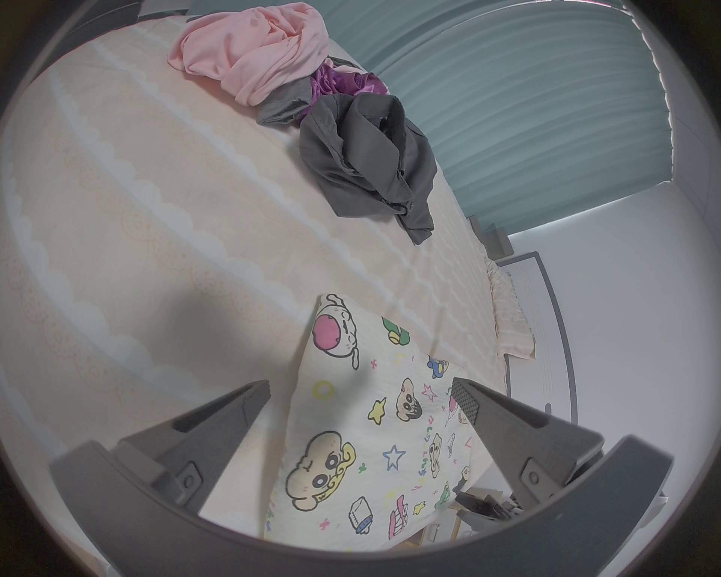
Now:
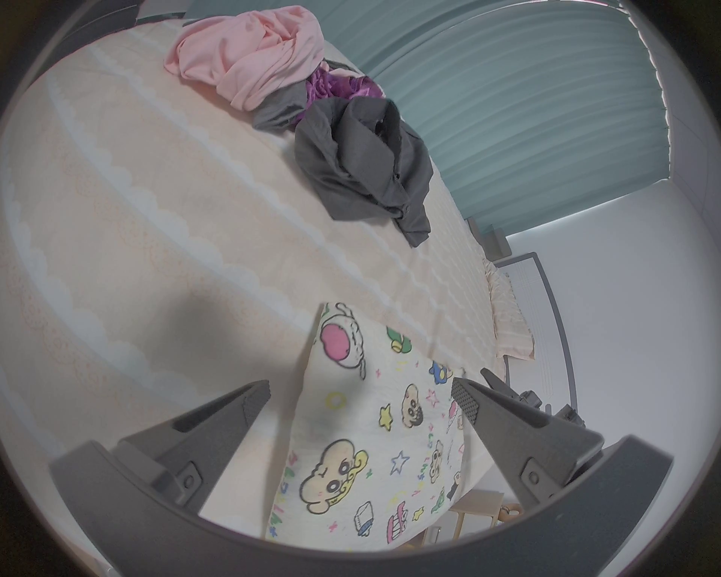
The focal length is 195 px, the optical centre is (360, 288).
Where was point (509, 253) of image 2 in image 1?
[511, 252]
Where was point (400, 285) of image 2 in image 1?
[403, 282]
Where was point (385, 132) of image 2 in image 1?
[389, 129]
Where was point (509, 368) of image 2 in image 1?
[509, 367]
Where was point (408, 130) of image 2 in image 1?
[411, 127]
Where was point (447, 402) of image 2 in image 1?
[445, 396]
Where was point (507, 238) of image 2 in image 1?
[509, 237]
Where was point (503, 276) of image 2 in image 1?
[505, 275]
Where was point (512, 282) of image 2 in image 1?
[513, 281]
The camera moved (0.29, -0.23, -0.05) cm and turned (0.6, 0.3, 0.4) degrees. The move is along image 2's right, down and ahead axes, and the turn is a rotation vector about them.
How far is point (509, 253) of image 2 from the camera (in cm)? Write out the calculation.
In image 1: (511, 252)
Lens distortion: too large to triangulate
Depth by eye ≈ 147.8 cm
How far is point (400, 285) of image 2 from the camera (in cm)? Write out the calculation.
In image 1: (403, 282)
Lens distortion: small
Corrected for the turn = (403, 282) rotated by (-0.6, -0.3, -0.4) degrees = (402, 284)
Parallax in x = 402 − 400 = 2 px, too small to triangulate
Depth by eye ≈ 26.8 cm
